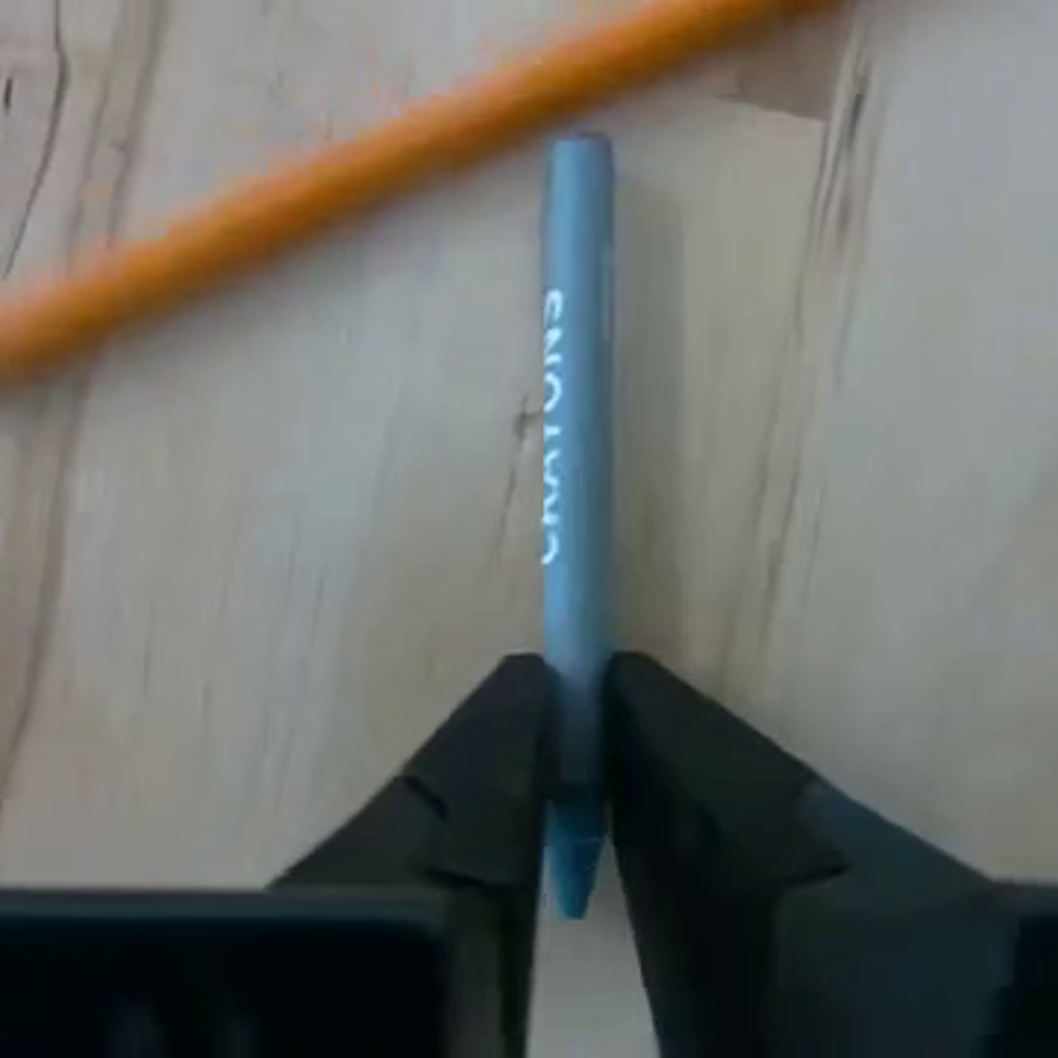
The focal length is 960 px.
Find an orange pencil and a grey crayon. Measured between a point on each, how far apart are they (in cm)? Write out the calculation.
Orange pencil: pixel (30, 336), depth ≈ 10.3 cm
Grey crayon: pixel (577, 195), depth ≈ 10.1 cm
Gap in the image plane ≈ 6.1 cm
Depth gap = 10.3 - 10.1 = 0.2 cm
Straight-line distance = sqrt(gap in the image plane^2 + depth gap^2) = sqrt(6.1^2 + 0.2^2) = 6.1 cm
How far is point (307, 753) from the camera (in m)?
0.10
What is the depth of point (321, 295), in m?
0.11
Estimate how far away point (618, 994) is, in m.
0.10
